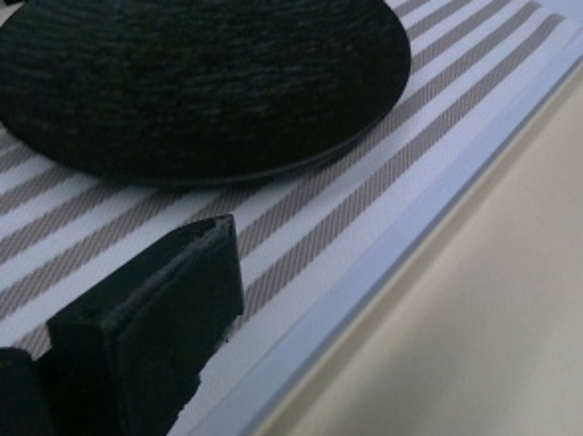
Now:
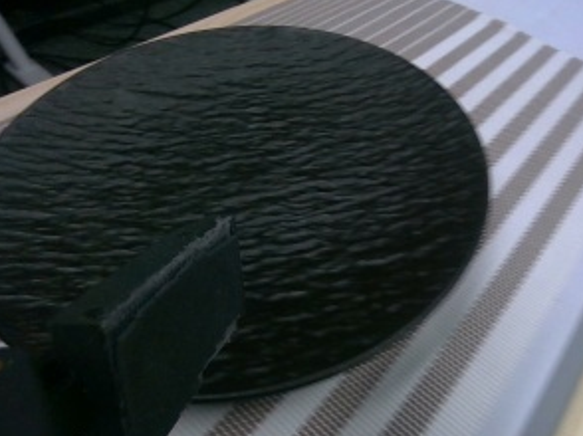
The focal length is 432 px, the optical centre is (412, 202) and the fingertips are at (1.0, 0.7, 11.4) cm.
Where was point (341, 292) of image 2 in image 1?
[284, 136]
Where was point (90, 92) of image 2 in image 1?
out of view
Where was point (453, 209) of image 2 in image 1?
[380, 86]
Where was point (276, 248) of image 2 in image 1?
[236, 110]
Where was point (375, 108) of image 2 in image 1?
[325, 16]
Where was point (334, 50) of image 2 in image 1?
out of view
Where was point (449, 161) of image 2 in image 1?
[381, 54]
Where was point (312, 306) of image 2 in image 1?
[260, 143]
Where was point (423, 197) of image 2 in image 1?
[357, 79]
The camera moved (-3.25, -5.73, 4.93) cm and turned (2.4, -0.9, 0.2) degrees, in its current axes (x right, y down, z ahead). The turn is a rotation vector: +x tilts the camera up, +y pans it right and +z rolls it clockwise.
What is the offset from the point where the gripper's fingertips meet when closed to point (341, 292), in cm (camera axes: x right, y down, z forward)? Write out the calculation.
In image 1: (284, 136)
Lens distortion: small
Corrected for the turn = (284, 136) rotated by (-2.4, 0.9, -0.2) degrees = (292, 155)
Shift in y = 155 - 292 = -137 px
Pixels from centre = 155 - 202 = -47 px
Depth = (focal length * move down - pixels from centre * move ahead) / shift = (432 * (-5.73) - (-47) * 4.93) / (-137) = (-2475.36 - (-231.71)) / (-137) = -2243.65 / (-137) = 16.4 cm
Right of the camera = (x - centre x) * depth / focal length = (341 - 412) * 16.4 / 432 = -2.7 cm
Down from the camera = (y - centre y) * depth / focal length = (292 - 202) * 16.4 / 432 = 3.4 cm
From the fingertips = (right, down, depth) - fingertips = (-2.7, 3.4, 16.4) - (1.0, 0.7, 11.4) = (-3.7, 2.7, 5.0) cm
Between the fingers? no
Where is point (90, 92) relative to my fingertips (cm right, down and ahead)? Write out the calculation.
In image 1: out of view, so can't triangulate
Depth: about 20.6 cm
Right of the camera: about -15.6 cm
Down from the camera: about -5.3 cm
From the fingertips = (right, down, depth) - fingertips = (-15.6, -5.3, 20.6) - (1.0, 0.7, 11.4) = (-16.6, -6.0, 9.2) cm
Between the fingers? no
